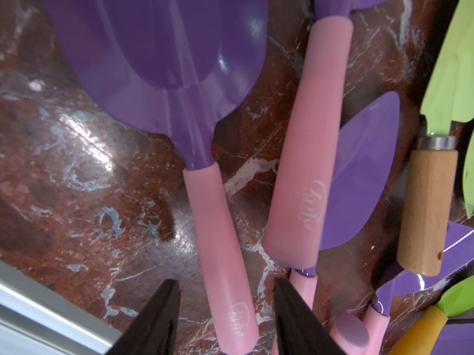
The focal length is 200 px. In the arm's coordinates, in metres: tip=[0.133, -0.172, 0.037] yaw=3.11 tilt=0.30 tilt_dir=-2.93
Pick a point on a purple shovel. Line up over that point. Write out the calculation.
Purple shovel: at (166, 59)
Spot straight below the gripper: (225, 288)
Offset right in the picture ≈ -0.016 m
Offset up in the picture ≈ 0.093 m
Picture right, in the arm's axes = (cos(yaw), sin(yaw)) = (cos(3.11), sin(3.11)) = (-1.000, 0.032)
Picture up, in the arm's axes = (-sin(yaw), cos(yaw)) = (-0.032, -1.000)
Move = offset right * picture right + offset up * picture up = -0.016 * (-1.000, 0.032) + 0.093 * (-0.032, -1.000) = (0.013, -0.094) m
New position = tip + move = (0.133, -0.172) + (0.013, -0.094) = (0.146, -0.266) m
Distance to move = sqrt(0.013^2 + (-0.094)^2) = 0.095 m
Lined up before moving (within 0.02 m)? 0.095 >= 0.02, so no
